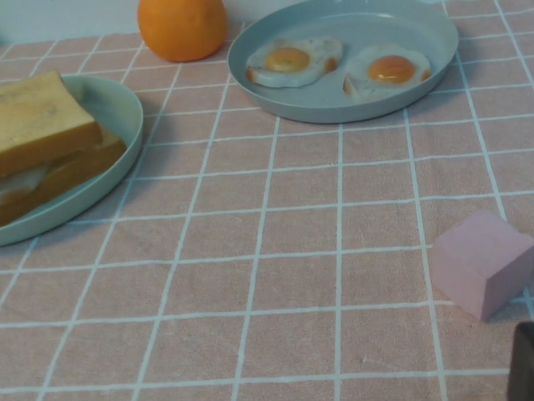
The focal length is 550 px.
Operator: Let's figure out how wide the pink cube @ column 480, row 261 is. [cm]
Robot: 4.7 centimetres
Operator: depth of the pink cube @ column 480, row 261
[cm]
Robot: About 25.1 centimetres.
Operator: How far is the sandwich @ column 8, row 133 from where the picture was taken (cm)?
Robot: The sandwich @ column 8, row 133 sits about 35.4 centimetres away.
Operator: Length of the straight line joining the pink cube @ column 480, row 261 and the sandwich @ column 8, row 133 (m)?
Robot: Straight line: 0.302 metres.
